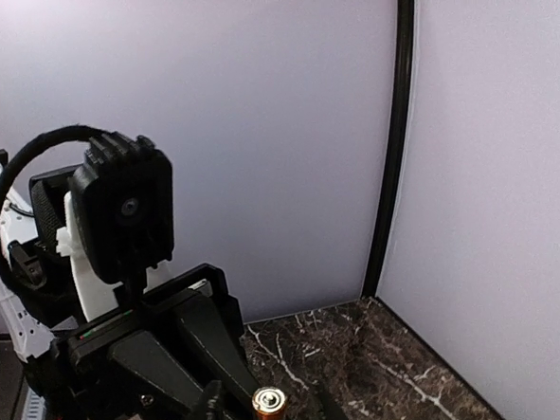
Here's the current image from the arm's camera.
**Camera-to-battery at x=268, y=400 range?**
0.088 m

